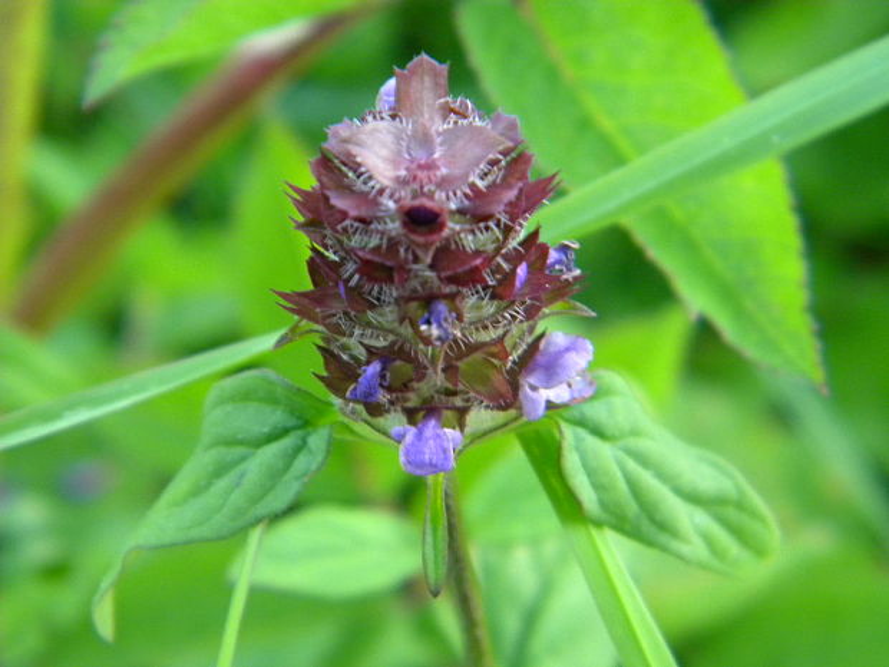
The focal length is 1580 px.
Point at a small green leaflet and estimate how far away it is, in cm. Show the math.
Location: (234, 471)
Edge pixels: (93, 620), (308, 393)
Size in the image = sqrt((308 - 93)^2 + (620 - 393)^2) = 313 px
Physical size: about 1.7 cm
Depth = focal length * physical size / size in the image = 1580 * 1.7 / 313 = 8.6 cm
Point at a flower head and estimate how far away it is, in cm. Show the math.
Location: (433, 268)
Edge pixels: (399, 71), (450, 466)
Size in the image = sqrt((450 - 399)^2 + (466 - 71)^2) = 398 px
Physical size: about 2.1 cm
Depth = focal length * physical size / size in the image = 1580 * 2.1 / 398 = 8.3 cm
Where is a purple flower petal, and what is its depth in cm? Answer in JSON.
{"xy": [558, 360], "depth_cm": 8.5}
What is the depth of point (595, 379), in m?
0.090
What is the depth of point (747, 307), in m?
0.103
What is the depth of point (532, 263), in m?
0.086
